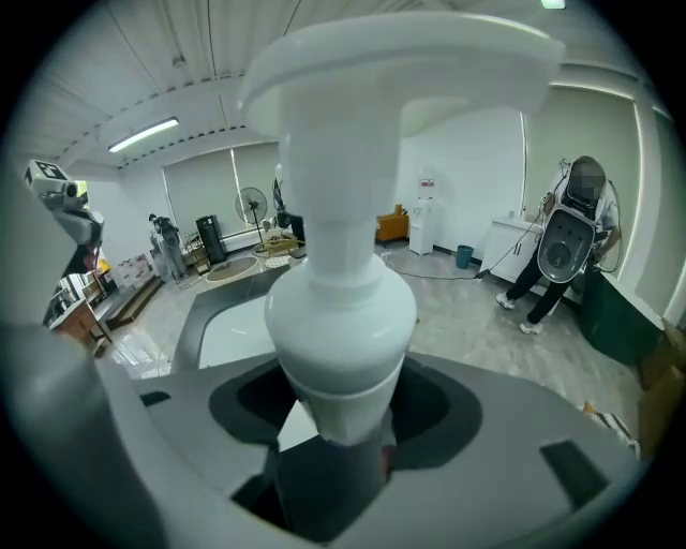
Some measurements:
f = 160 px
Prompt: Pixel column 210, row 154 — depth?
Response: 2607 mm

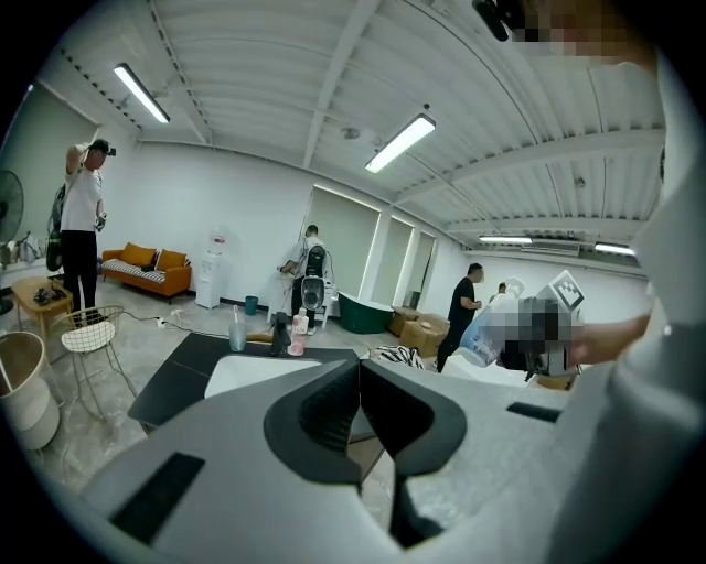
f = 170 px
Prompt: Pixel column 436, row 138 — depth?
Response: 1435 mm

